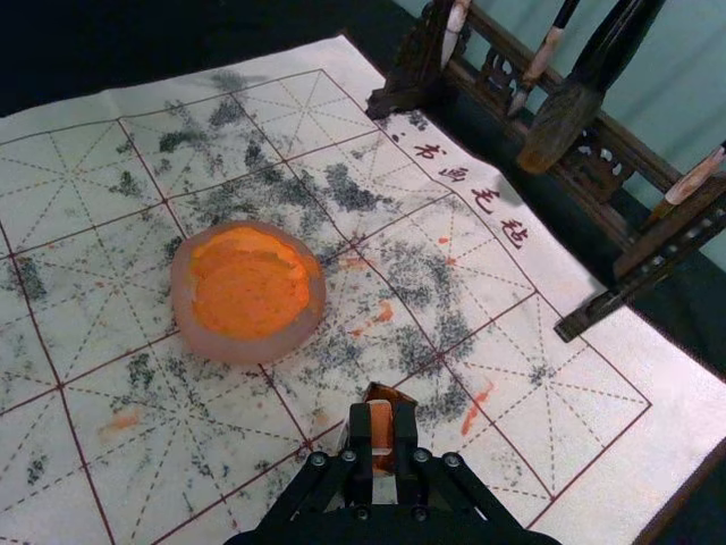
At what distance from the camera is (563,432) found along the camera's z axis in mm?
268

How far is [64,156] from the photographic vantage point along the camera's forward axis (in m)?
0.33

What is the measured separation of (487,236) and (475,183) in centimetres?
5.3

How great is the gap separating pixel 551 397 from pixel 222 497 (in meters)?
0.20

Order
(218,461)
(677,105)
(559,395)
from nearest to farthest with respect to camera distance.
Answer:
(218,461), (559,395), (677,105)

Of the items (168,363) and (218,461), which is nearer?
(218,461)

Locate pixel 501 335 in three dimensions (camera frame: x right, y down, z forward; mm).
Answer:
(95, 42, 299)

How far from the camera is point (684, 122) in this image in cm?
35.1

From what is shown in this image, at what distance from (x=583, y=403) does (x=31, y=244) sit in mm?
369

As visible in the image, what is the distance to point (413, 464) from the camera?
13.4 centimetres

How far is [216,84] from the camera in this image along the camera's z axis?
1.326ft

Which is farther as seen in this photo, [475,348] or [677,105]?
[677,105]

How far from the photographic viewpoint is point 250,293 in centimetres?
27.6

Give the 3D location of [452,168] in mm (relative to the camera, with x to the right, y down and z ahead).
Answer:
(79, -89, 384)

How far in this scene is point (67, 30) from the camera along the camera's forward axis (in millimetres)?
412

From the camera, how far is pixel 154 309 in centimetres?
27.6

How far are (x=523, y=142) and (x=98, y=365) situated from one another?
321 millimetres

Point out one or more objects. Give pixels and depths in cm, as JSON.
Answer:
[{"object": "block", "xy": [382, 427], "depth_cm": 15.3}]
